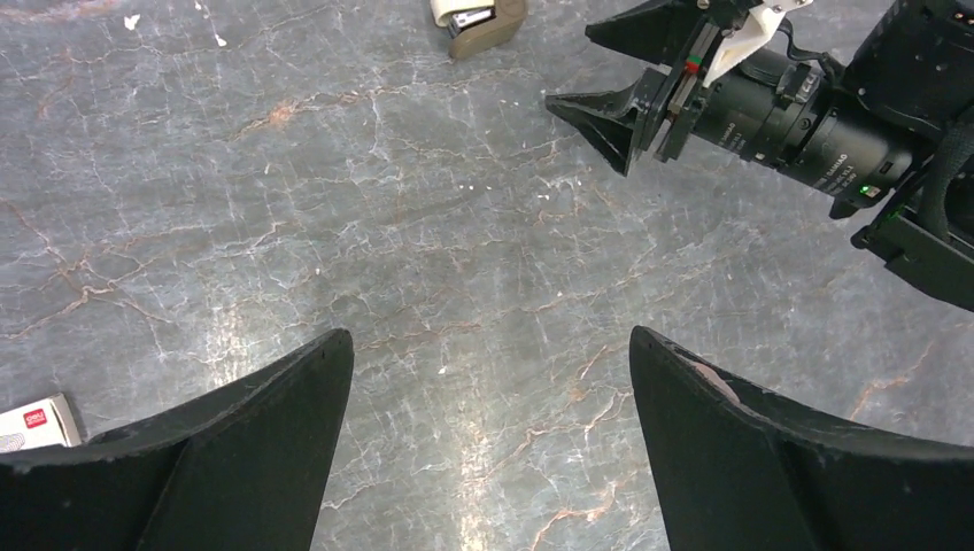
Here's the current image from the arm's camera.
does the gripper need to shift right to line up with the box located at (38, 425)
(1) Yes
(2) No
(2)
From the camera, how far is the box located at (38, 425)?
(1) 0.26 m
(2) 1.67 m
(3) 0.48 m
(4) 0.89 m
(1)
